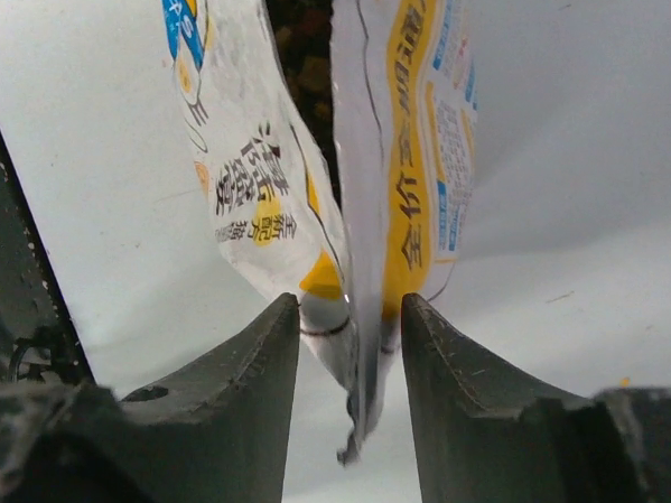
How far does the spot at pixel <500, 7> sit from the spot at pixel <148, 484>?
a) 430 millimetres
b) 827 millimetres
c) 223 millimetres
a
Tell me how far into the scene the spot at pixel <148, 484> sits, measured from the camera.
a) 34 millimetres
b) 77 millimetres
c) 51 millimetres
d) 22 millimetres
c
Camera distance of the spot at pixel <500, 7>?
a) 218 millimetres
b) 384 millimetres
b
What's the z-distance of the spot at pixel <550, 65> from the camera?
a) 387 millimetres
b) 186 millimetres
a
In three-dimensional space, how far apart are the spot at pixel <43, 39> and the spot at pixel <158, 46>?
a) 51 millimetres
b) 90 millimetres
b
What's the z-distance of the spot at pixel <648, 371> from the camera?
a) 680 millimetres
b) 404 millimetres
b
